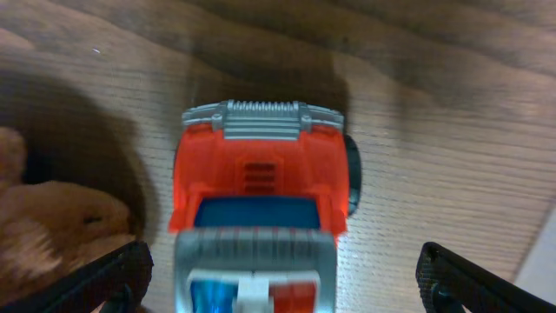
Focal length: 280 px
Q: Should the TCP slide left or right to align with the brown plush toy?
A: left
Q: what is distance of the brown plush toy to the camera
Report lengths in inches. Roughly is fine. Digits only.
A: 4
